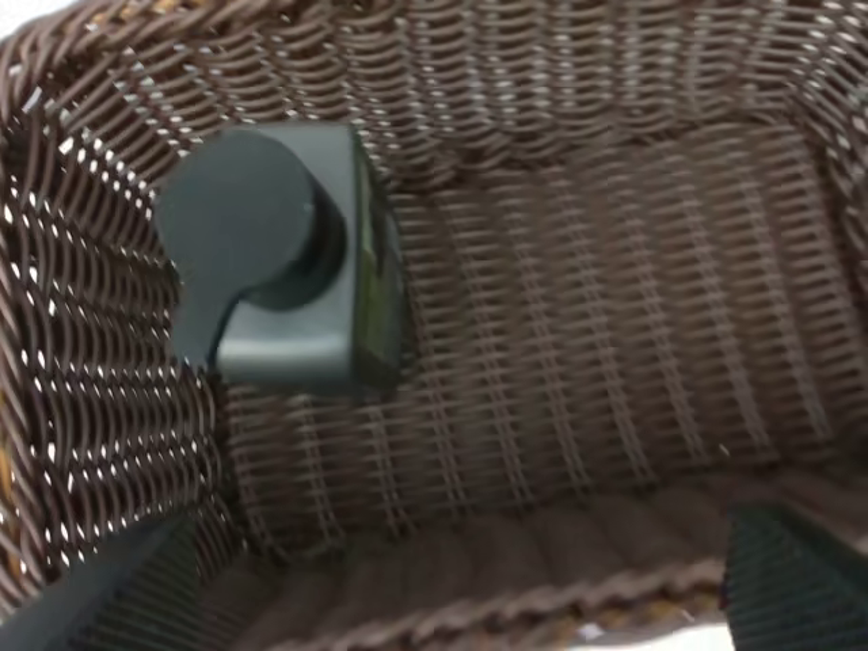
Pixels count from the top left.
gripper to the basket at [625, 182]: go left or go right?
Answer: right
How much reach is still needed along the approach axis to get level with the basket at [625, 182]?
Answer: 19.7 cm
